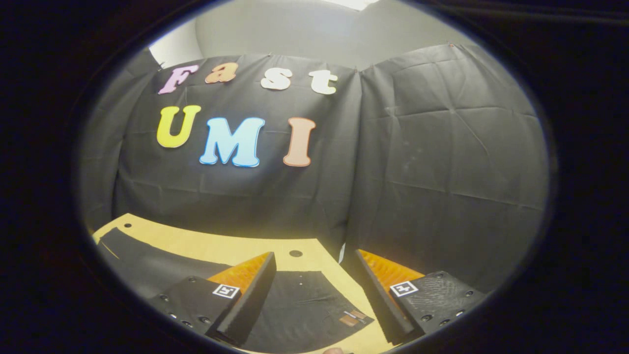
I'd like to know the distance between the spot at 409,109 and the spot at 437,177.
A) 296 millimeters
B) 576 millimeters
-> A
I wonder if the spot at 400,172 is further away from the camera than the spot at 329,223.
A) Yes
B) No
-> B
What is the depth value of the spot at 437,177?
A) 766 millimeters
B) 2876 millimeters
C) 1484 millimeters
D) 395 millimeters
-> D
Need the farther of the spot at 422,112 and the spot at 190,201 from the camera.
A) the spot at 422,112
B) the spot at 190,201
-> B
Looking at this photo, what's the depth of the spot at 190,174?
A) 502 millimeters
B) 813 millimeters
-> A
the depth at the spot at 409,109?
A) 451 millimeters
B) 318 millimeters
-> A
